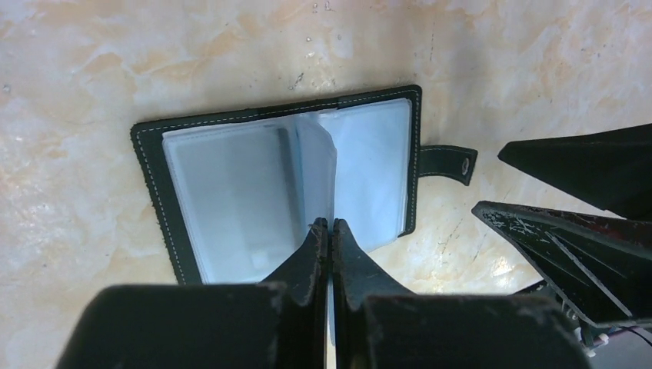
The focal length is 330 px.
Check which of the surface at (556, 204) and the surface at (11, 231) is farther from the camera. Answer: surface at (556, 204)
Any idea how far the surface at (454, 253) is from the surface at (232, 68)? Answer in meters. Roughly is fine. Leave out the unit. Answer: 0.22
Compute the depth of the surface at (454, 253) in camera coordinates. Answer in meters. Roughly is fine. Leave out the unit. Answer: 0.27
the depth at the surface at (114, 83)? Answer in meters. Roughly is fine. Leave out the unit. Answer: 0.14
